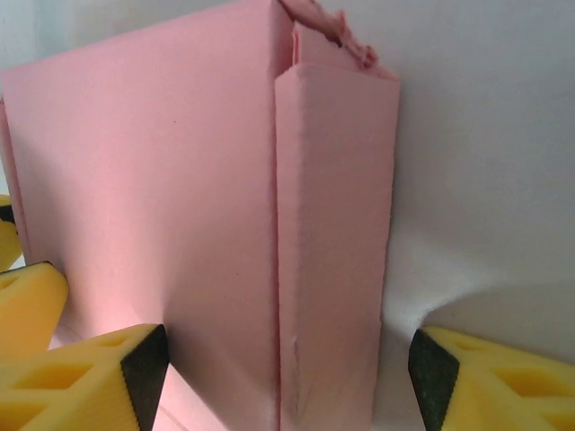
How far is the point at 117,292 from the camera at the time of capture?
110 millimetres

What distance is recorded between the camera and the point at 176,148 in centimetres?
7.6

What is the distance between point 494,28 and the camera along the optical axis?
68 mm

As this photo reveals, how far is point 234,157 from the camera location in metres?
0.07

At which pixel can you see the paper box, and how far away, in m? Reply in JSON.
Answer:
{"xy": [180, 206], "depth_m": 0.080}

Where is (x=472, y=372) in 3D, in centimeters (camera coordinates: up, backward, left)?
(-3.0, -6.7, -3.6)

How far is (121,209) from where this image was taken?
3.83 inches

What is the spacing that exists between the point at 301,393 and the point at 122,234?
65 mm

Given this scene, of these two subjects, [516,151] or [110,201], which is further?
[110,201]

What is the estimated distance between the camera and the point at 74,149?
0.11 metres

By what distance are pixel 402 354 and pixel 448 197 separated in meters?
0.04

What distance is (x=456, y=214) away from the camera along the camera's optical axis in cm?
7.9

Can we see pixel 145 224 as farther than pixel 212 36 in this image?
Yes

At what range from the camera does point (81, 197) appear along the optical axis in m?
0.11

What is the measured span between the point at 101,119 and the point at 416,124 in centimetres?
8.0

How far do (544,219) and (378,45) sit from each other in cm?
5.2

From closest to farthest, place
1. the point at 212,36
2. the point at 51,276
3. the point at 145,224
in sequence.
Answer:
the point at 212,36
the point at 145,224
the point at 51,276

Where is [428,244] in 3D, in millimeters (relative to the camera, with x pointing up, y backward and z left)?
(-7, -85, -34)
